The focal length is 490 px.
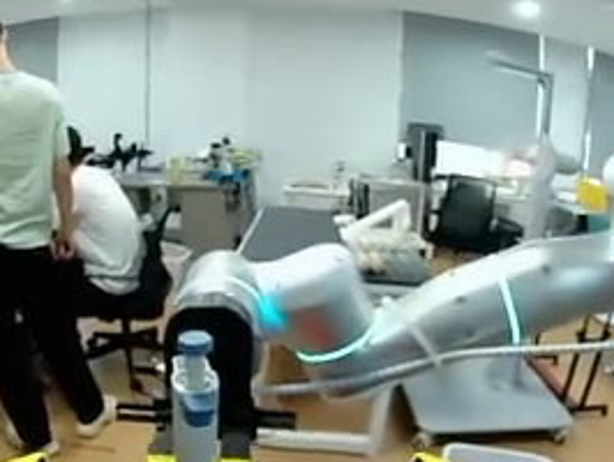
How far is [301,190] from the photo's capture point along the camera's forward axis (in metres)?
3.635

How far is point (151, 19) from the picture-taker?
4676mm

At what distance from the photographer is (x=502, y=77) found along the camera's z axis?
16.643ft

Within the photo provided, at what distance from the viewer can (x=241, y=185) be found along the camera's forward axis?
3887mm

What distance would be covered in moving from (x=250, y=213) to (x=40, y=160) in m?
3.100

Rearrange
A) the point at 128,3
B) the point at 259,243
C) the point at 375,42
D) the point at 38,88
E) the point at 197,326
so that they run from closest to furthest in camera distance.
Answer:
the point at 197,326, the point at 38,88, the point at 259,243, the point at 128,3, the point at 375,42

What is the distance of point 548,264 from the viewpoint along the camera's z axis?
472 mm

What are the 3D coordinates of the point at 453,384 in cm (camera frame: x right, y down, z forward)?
(72.9, 71.8, 222.4)

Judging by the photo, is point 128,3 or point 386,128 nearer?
point 128,3

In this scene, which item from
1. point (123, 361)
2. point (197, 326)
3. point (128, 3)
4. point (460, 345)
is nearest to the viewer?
point (197, 326)

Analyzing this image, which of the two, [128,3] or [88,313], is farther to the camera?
[128,3]

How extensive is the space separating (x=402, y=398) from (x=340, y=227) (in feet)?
2.907

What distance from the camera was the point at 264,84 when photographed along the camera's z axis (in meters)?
4.884

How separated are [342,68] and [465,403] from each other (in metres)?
3.781

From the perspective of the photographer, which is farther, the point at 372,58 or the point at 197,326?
the point at 372,58

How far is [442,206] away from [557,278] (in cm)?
354.8

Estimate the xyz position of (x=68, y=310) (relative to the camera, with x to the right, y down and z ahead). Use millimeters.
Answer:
(-877, 287, 1640)

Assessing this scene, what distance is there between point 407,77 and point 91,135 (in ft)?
11.359

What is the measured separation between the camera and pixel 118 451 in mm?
1695

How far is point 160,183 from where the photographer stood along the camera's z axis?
3.816 m

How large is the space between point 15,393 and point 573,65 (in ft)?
20.158

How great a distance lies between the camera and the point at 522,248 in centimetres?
49.8

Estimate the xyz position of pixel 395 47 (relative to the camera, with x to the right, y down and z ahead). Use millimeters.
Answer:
(991, -1950, 4927)
